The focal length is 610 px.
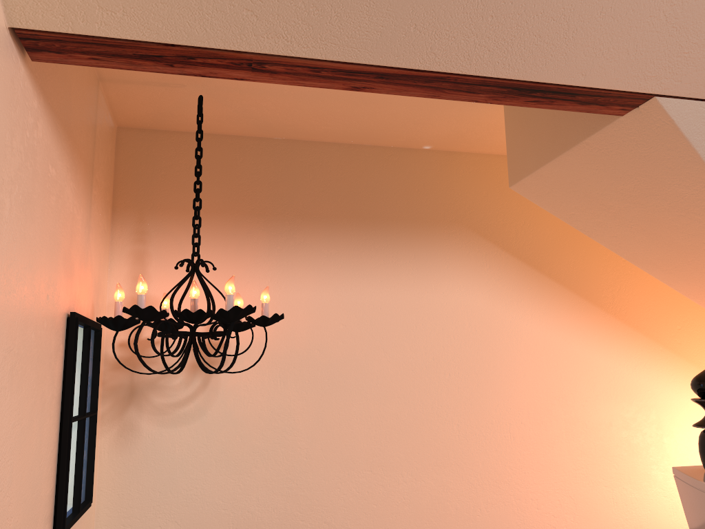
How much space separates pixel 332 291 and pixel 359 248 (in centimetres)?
24

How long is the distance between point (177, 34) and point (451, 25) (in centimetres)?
60

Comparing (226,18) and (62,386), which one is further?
(62,386)

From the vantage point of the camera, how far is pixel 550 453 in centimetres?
279

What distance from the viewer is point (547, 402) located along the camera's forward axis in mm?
2815

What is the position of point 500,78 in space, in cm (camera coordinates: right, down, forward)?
(36, -51, 149)

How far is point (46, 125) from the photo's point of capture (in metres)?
1.54

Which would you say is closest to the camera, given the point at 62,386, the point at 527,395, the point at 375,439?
the point at 62,386

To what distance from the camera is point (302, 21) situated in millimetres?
1314

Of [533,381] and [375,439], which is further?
[533,381]

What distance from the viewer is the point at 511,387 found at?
279cm

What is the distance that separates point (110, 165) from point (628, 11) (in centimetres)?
195

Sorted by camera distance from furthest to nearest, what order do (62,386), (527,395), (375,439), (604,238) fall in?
(527,395) > (375,439) > (604,238) > (62,386)

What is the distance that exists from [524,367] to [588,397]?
0.36m

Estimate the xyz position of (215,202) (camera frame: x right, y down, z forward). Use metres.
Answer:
(-0.59, -0.37, 2.62)

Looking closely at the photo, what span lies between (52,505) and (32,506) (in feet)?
0.71

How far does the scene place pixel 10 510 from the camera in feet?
4.39

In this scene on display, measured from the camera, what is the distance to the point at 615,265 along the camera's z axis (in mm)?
3012

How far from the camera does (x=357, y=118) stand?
2552 mm

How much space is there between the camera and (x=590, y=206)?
2.17m

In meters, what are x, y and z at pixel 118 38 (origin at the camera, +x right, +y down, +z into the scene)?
(-0.50, -0.53, 1.30)

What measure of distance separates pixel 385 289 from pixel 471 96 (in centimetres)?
127

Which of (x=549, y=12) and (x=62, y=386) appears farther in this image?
(x=62, y=386)
